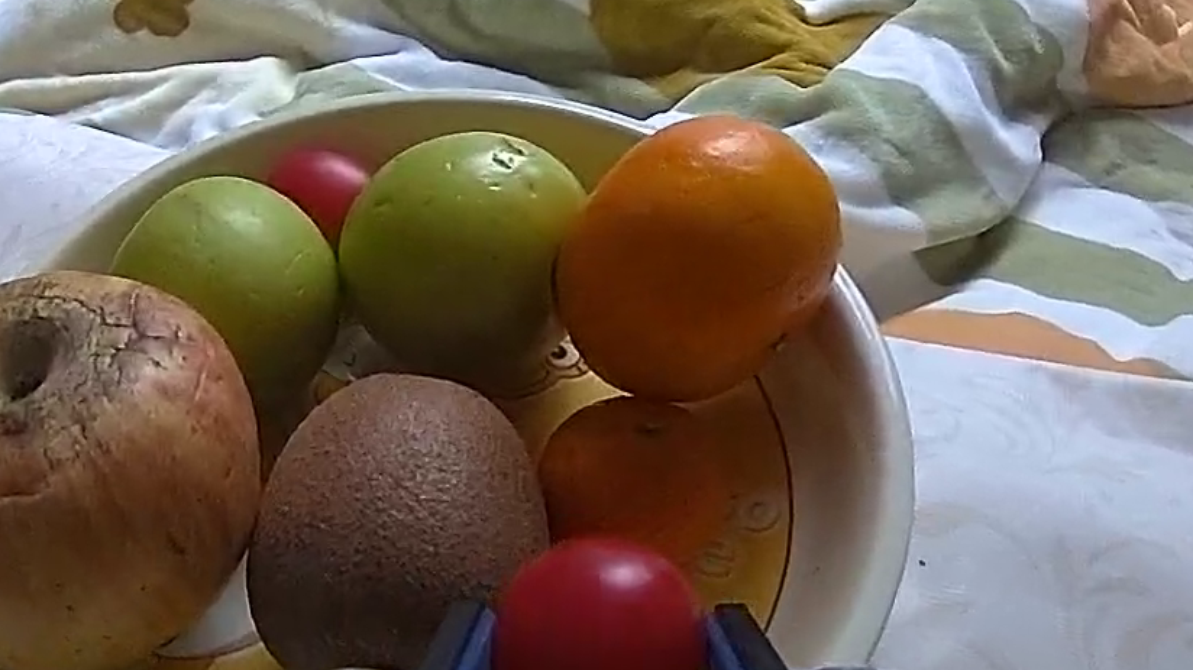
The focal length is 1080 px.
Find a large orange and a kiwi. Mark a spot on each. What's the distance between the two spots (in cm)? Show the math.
Large orange: pixel (701, 251), depth ≈ 18.9 cm
Kiwi: pixel (403, 505), depth ≈ 17.0 cm
Offset across the image ≈ 6.5 cm
Depth offset = 18.9 - 17.0 = 1.9 cm
Distance = √(offset across the image² + depth offset²) = √(6.5² + 1.9²) = 6.8 cm
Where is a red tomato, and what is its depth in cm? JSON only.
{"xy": [595, 630], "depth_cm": 12.9}
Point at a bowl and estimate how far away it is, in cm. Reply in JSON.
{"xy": [812, 440], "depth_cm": 21.0}
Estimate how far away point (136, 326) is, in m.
0.162
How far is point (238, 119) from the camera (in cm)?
59.8
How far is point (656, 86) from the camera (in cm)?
59.7
